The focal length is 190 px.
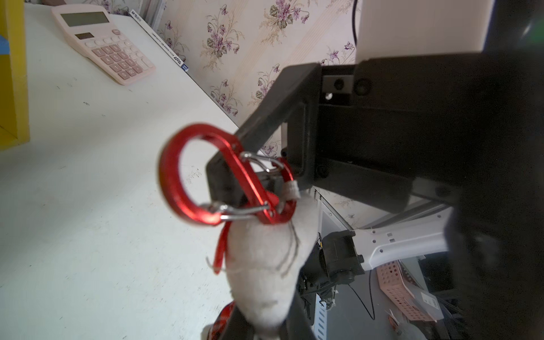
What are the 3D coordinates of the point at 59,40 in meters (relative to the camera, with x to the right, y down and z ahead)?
(-0.387, -0.221, 0.352)

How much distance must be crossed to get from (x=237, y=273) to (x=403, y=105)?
0.094 meters

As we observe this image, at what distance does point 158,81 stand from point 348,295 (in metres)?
0.734

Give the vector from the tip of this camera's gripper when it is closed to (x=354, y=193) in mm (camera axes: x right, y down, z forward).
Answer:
(50, -37, 15)

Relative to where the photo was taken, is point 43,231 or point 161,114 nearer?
point 43,231

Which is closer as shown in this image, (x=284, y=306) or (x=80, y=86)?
(x=284, y=306)

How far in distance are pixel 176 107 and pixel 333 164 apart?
46.1cm

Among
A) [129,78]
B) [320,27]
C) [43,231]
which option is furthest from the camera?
[320,27]

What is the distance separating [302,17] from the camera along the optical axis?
1.697ft

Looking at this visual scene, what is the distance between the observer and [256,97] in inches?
25.35

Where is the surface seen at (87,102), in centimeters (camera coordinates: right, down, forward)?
(-31.3, -10.6, 32.9)

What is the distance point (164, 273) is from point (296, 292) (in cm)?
28.0

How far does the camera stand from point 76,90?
0.327m

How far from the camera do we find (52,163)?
257 millimetres

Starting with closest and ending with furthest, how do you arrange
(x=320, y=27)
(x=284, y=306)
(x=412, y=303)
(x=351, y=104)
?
(x=284, y=306) < (x=351, y=104) < (x=320, y=27) < (x=412, y=303)

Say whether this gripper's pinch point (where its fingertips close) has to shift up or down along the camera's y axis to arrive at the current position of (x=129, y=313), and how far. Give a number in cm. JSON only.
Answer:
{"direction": "down", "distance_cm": 11.8}

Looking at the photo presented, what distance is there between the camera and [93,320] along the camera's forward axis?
0.212 metres

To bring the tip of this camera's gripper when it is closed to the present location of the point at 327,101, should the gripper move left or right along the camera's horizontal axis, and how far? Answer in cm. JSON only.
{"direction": "right", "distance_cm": 3.2}

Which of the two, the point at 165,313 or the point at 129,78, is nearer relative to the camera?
the point at 165,313

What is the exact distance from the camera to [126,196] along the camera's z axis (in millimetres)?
296

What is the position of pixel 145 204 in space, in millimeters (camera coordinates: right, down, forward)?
(-199, 56, 309)

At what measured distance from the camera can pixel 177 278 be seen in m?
0.287

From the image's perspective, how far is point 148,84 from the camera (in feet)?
1.460

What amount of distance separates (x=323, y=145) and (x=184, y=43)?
2.298 feet

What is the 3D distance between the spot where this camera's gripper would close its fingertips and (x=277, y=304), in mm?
36

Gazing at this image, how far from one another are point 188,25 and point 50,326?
0.698m

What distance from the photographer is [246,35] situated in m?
0.571
